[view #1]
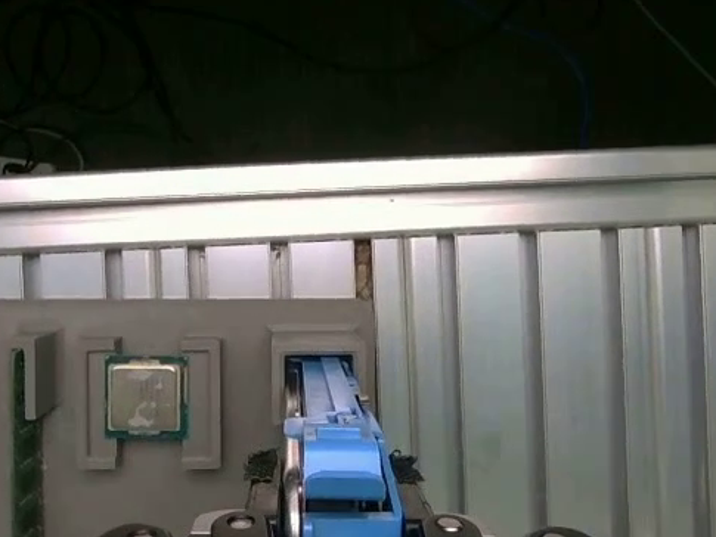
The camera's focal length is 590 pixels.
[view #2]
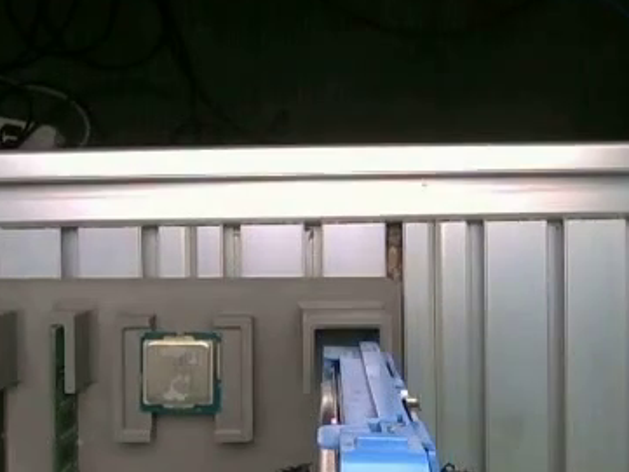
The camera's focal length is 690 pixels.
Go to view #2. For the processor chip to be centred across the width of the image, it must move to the right.
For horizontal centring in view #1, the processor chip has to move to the right.
